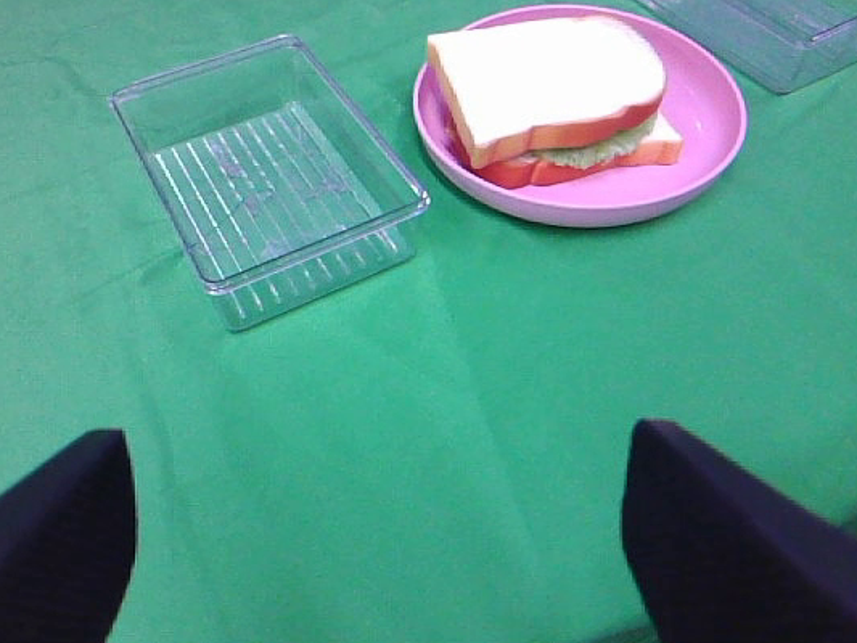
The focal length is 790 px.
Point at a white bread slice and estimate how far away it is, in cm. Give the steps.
Location: (552, 82)
Edges: (448, 102), (658, 58)
Span in pixels = sqrt((658 - 448)^2 + (102 - 58)^2) = 215 px
Actual span: about 13.5 cm
Depth = focal length * actual span / span in pixels = 790 * 13.5 / 215 = 49.6 cm
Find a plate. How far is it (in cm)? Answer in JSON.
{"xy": [703, 102], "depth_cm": 53.8}
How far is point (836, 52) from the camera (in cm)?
55.6
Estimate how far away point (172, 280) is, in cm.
47.0
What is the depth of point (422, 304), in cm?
45.2
